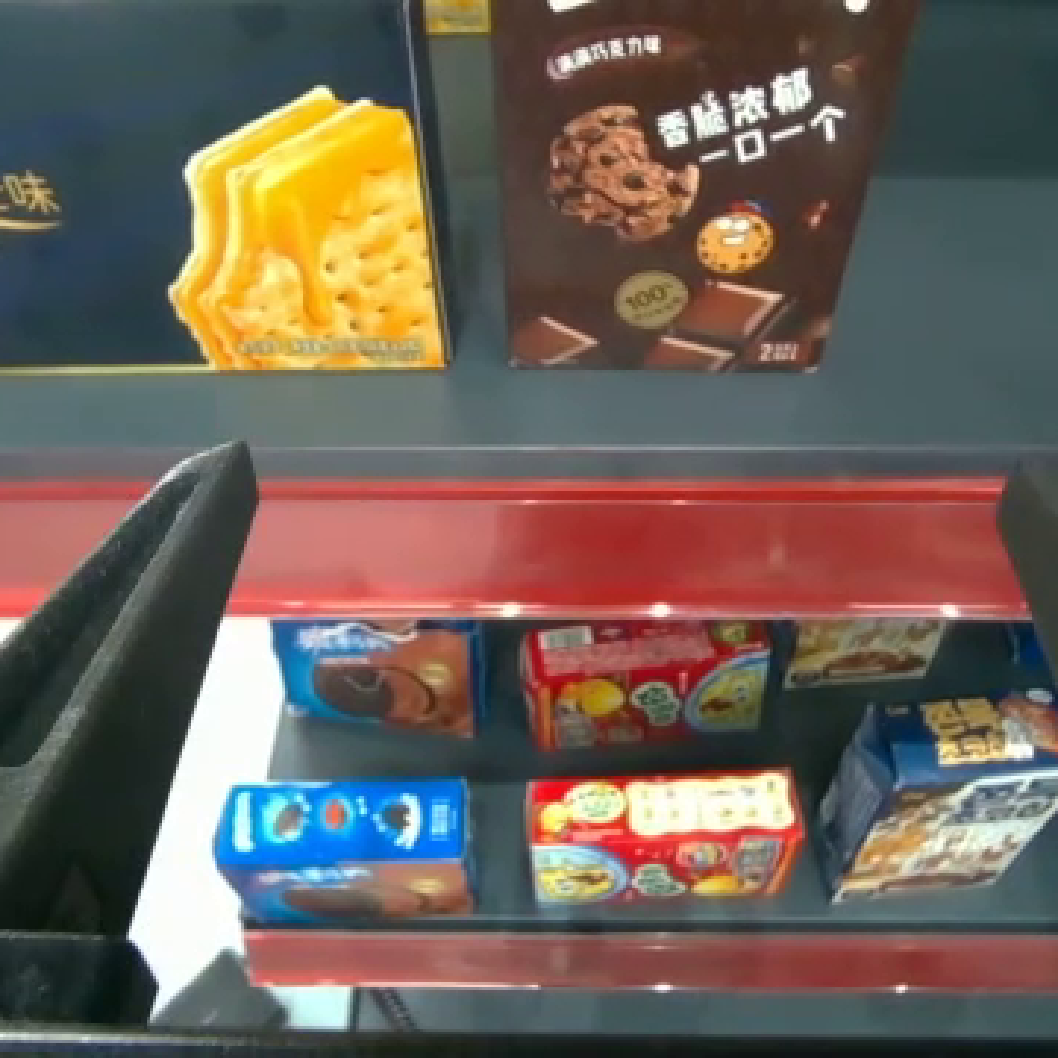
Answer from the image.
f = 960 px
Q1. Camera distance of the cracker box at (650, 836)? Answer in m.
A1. Around 0.535 m

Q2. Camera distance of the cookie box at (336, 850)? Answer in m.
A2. Around 0.533 m

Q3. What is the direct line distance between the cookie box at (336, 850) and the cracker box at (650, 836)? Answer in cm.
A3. Around 17.6 cm

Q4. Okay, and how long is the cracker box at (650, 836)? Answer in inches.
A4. Around 6.0 in

